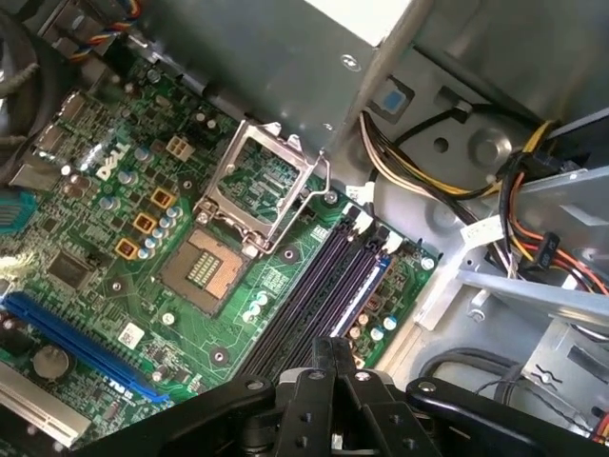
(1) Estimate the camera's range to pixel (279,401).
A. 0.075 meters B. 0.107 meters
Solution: B
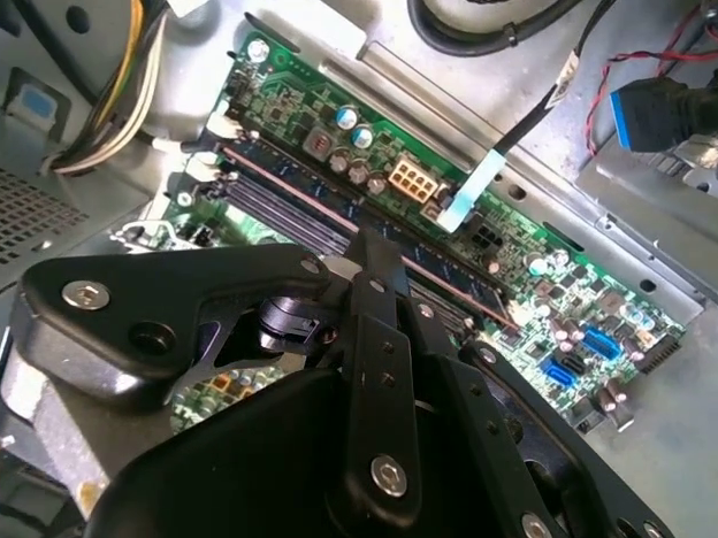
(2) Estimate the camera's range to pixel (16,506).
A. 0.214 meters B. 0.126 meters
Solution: A
